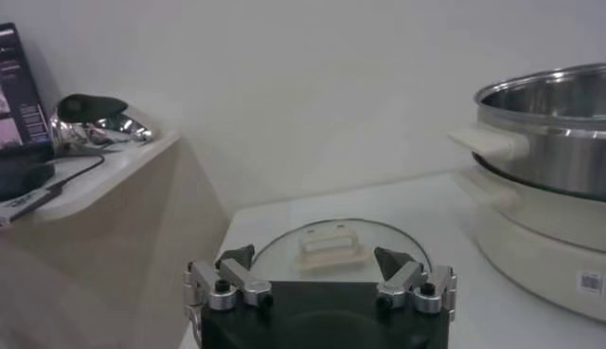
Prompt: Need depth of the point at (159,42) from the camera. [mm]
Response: approximately 607 millimetres

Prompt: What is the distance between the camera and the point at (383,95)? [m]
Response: approximately 0.636 metres

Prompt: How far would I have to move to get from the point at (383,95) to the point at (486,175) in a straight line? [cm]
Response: approximately 31.8 centimetres

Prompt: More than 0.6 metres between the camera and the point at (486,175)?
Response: no

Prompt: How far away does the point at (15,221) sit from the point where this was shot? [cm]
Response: approximately 33.8 centimetres

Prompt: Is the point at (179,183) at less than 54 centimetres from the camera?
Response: no

